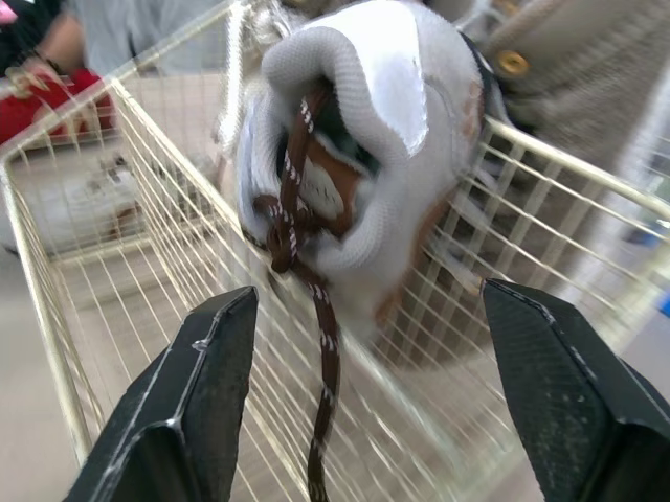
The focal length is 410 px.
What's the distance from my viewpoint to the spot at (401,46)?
I'd estimate 8.9 cm.
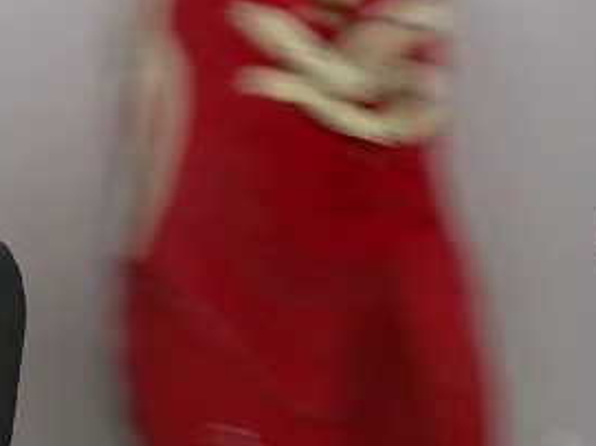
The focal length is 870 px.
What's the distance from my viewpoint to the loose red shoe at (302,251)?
I'd estimate 16.2 cm.
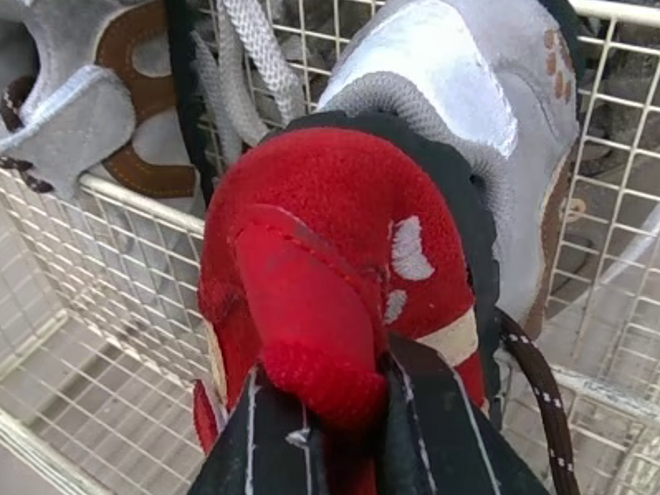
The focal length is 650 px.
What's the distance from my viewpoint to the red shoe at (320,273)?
I'd estimate 8.1 cm.
